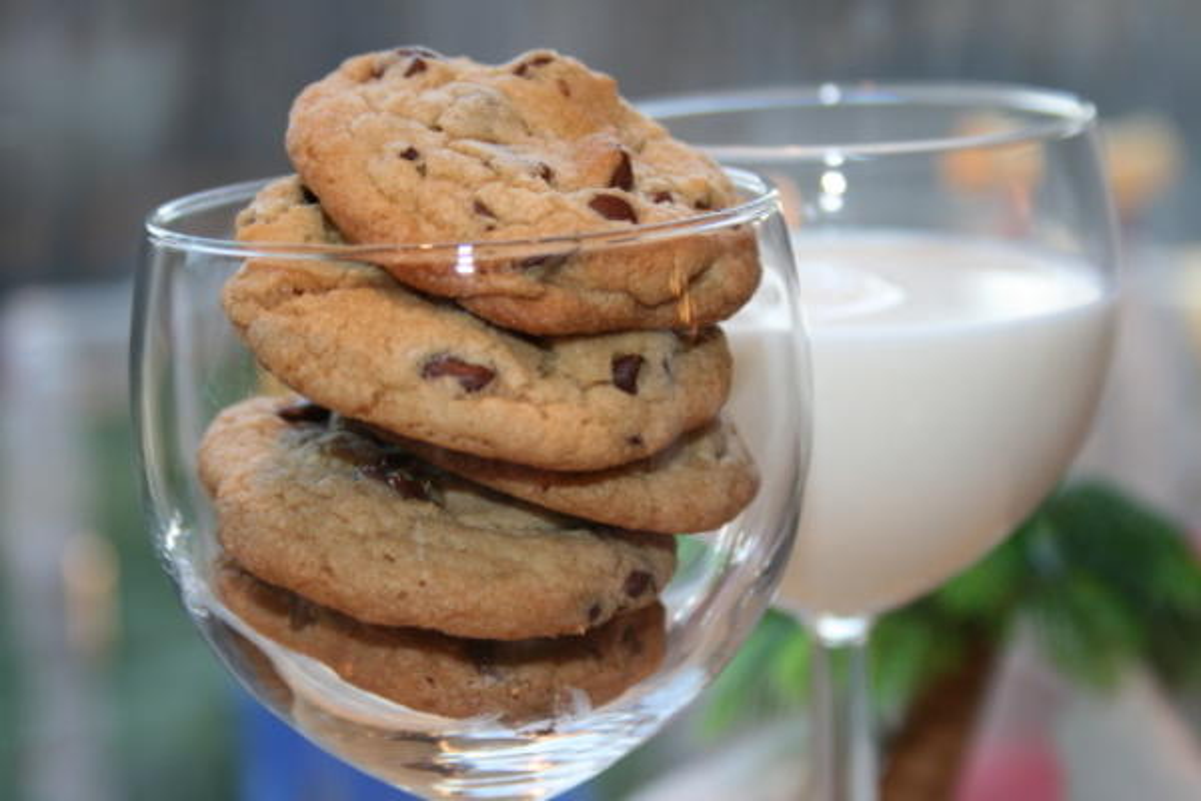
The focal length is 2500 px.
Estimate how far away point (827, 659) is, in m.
0.43
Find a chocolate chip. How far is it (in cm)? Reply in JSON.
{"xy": [401, 477], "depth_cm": 28.5}
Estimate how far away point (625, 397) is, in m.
0.28
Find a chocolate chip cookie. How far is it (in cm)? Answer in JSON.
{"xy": [473, 367], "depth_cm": 27.4}
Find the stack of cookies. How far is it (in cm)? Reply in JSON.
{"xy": [477, 385], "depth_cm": 27.3}
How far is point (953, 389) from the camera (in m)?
0.40
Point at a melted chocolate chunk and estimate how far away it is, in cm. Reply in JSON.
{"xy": [459, 371], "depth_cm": 27.4}
